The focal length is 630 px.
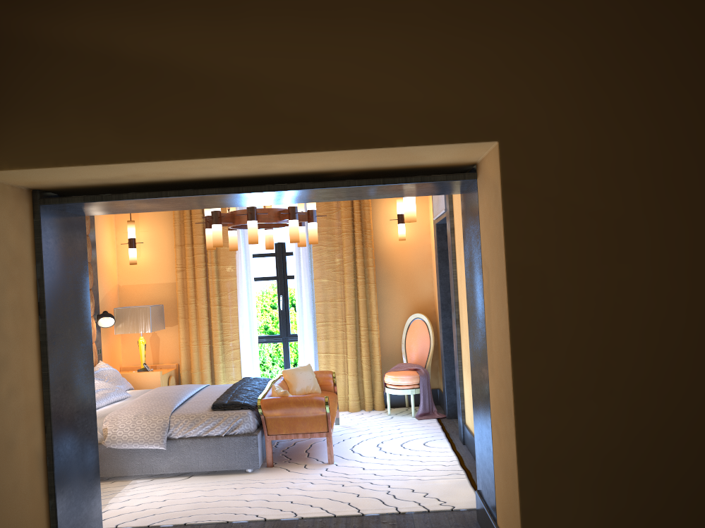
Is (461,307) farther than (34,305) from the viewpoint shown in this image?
Yes

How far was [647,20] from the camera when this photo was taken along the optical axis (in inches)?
115

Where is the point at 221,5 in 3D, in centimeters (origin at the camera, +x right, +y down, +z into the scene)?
(-61, -121, 296)

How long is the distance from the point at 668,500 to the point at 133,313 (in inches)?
227

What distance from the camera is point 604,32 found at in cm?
293

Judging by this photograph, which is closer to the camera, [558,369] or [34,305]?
[558,369]

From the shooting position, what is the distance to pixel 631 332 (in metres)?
2.90

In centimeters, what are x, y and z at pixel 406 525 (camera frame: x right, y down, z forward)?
(34, 168, 397)

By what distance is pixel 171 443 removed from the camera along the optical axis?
5.24m

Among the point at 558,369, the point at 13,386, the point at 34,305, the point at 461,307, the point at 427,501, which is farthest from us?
the point at 461,307

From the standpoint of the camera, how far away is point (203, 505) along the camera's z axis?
179 inches

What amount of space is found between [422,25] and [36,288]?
8.18ft

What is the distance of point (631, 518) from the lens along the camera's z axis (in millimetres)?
2874

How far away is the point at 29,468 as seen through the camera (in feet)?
10.8

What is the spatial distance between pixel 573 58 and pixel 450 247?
3059 mm

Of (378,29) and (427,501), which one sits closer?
(378,29)

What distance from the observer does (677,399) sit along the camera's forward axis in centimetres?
288

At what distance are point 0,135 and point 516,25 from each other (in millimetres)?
2471

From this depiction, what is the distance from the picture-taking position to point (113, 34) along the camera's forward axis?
2.97m

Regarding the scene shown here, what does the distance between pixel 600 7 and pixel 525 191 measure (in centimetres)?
93

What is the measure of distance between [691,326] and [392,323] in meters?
4.95

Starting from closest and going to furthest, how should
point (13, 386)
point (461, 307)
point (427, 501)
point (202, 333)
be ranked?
point (13, 386), point (427, 501), point (461, 307), point (202, 333)

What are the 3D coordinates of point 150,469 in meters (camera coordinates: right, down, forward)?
(-1.70, 1.73, 5.23)
